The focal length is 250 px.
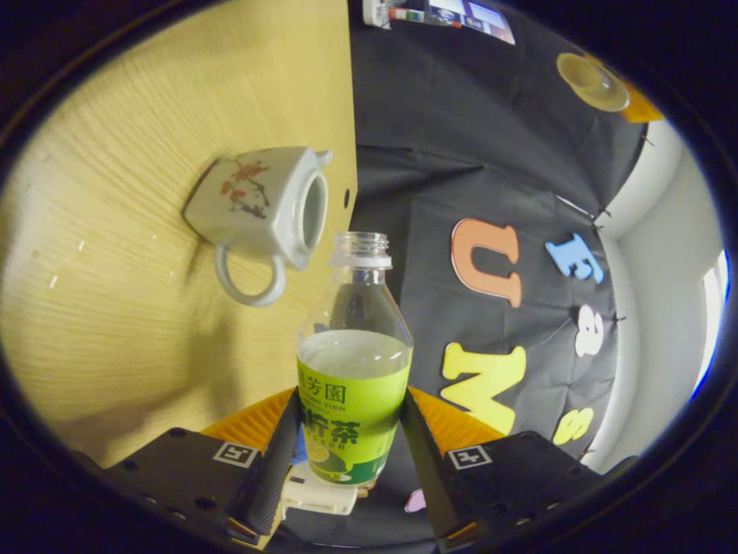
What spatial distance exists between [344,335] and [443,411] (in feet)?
0.228

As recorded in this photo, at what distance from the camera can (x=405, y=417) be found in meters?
0.119

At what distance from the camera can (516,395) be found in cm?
63.1

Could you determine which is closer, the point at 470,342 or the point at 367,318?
the point at 367,318

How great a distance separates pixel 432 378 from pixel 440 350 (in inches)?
3.85

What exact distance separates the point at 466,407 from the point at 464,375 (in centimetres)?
11.6

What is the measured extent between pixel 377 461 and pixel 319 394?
7.9 centimetres

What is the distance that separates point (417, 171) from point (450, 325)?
2.317ft

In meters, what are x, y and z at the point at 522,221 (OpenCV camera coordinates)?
(0.688, -0.281, 0.925)

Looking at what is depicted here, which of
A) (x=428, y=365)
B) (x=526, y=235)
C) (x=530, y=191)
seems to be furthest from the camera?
(x=530, y=191)

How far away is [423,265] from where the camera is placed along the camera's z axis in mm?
765

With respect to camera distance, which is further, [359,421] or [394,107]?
[394,107]

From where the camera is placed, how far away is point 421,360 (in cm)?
65.2

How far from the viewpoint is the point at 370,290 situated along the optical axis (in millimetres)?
123

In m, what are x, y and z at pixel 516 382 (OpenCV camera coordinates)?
(0.505, 0.394, 0.651)

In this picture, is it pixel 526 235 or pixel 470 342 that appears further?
pixel 526 235

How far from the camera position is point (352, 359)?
0.348 ft

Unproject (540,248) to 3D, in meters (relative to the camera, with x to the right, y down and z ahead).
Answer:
(0.758, -0.144, 0.889)

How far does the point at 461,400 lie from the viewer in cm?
61.2

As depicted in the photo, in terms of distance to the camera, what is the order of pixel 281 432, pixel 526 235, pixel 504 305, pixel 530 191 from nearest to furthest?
1. pixel 281 432
2. pixel 504 305
3. pixel 526 235
4. pixel 530 191

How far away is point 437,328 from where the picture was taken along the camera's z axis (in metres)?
0.695

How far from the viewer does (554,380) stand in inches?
26.20

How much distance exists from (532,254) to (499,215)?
0.755ft
